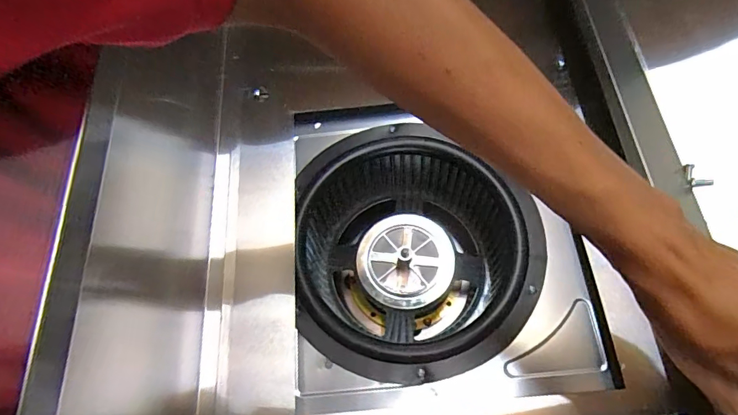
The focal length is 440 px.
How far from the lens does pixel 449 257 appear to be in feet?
1.828

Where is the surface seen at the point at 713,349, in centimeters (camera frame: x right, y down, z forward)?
(16.1, 6.6, 20.7)

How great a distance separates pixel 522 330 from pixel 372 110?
0.314 meters

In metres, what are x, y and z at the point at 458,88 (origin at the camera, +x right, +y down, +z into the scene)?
(0.043, -0.057, 0.213)

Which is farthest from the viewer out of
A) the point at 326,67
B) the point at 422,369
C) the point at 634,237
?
the point at 326,67

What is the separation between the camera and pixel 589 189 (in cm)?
20.8

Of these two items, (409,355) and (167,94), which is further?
(167,94)

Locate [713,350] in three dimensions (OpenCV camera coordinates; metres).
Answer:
(0.161, 0.067, 0.207)

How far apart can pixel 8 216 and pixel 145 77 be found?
1.179ft

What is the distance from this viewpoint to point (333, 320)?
1.506 feet

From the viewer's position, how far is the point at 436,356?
0.432m

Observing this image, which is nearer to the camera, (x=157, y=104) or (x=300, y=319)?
(x=300, y=319)

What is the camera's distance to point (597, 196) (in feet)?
0.678

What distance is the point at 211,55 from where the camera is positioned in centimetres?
52.3

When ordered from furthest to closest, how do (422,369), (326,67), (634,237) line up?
(326,67) > (422,369) > (634,237)

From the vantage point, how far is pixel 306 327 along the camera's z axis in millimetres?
458

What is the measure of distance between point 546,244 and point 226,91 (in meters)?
0.426

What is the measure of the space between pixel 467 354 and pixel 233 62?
428 mm

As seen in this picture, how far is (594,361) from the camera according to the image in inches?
16.90

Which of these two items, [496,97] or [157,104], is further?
[157,104]

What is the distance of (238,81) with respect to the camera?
1.833 ft

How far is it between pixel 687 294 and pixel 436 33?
0.560 feet
